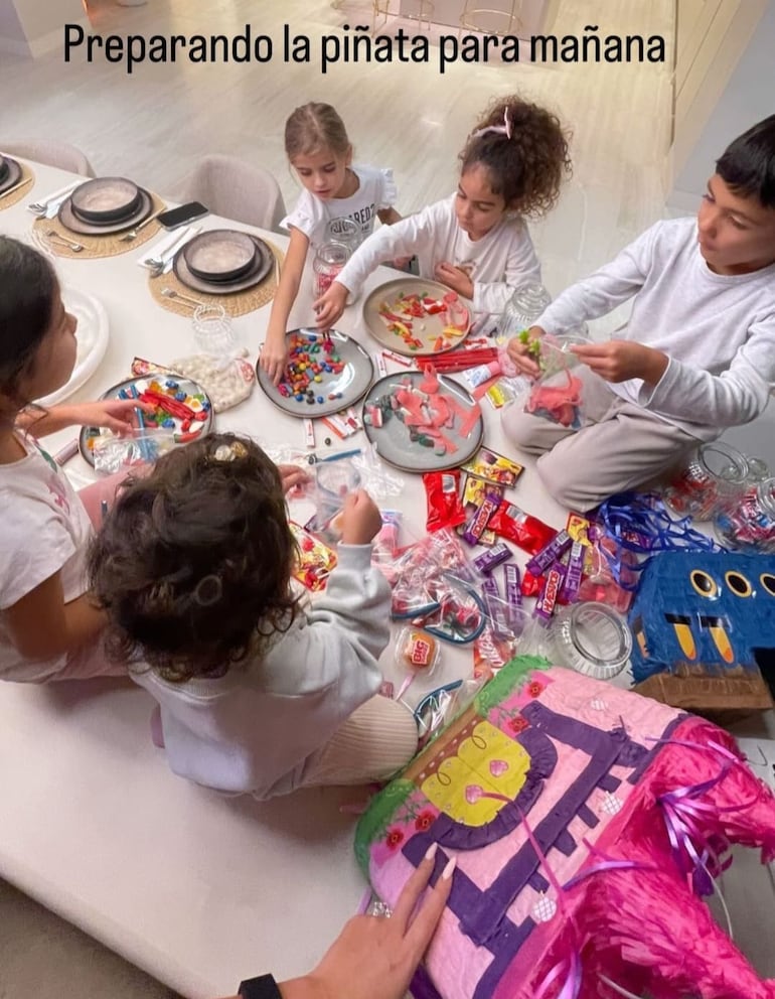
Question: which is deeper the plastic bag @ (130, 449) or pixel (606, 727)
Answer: the plastic bag @ (130, 449)

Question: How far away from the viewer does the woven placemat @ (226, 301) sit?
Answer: approx. 6 ft

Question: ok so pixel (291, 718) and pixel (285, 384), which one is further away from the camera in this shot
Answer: pixel (285, 384)

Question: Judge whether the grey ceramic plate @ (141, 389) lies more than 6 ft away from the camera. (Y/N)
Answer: N

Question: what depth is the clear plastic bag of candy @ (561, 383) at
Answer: approx. 5 ft

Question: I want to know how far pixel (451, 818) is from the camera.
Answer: approx. 3 ft

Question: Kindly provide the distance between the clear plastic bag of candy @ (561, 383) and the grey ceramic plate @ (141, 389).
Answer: approx. 3 ft

